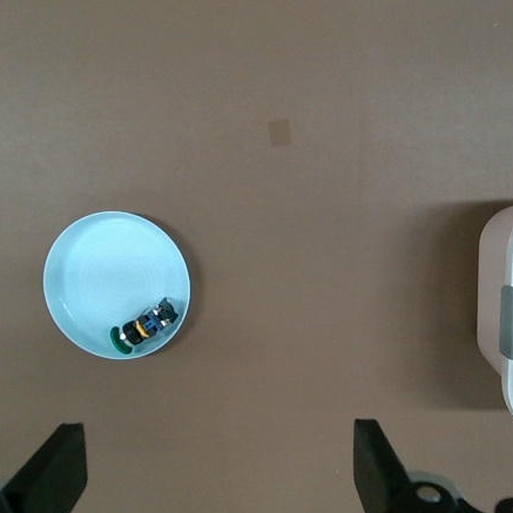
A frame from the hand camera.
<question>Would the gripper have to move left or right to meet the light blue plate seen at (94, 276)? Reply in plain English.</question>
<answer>With the gripper as reference, the light blue plate seen at (94, 276) sits to the left.</answer>
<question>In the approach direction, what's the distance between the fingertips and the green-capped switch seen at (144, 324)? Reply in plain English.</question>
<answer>Along where the gripper points, the separation between its tips and the green-capped switch seen at (144, 324) is 37.2 cm.</answer>
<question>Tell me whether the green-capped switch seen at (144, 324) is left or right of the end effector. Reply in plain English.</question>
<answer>The lateral correction needed for the green-capped switch seen at (144, 324) is to the left.</answer>
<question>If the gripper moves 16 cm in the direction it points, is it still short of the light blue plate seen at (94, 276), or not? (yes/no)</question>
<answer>yes</answer>
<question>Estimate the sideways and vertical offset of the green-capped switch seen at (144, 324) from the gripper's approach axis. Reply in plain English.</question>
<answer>The alignment correction needed for the green-capped switch seen at (144, 324) in the tool frame is 11.6 cm left and 4.9 cm down.</answer>
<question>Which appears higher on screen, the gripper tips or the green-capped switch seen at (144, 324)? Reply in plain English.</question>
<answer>The green-capped switch seen at (144, 324) is higher in the image.</answer>
